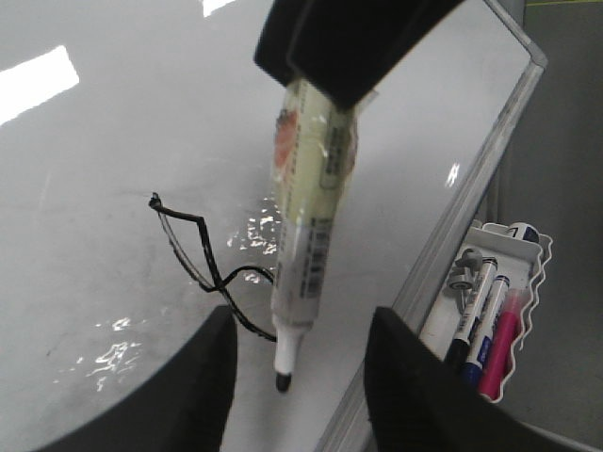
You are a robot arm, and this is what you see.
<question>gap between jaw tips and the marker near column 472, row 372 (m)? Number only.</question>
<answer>0.337</answer>
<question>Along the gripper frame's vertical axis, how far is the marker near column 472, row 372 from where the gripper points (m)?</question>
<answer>down by 0.201</answer>
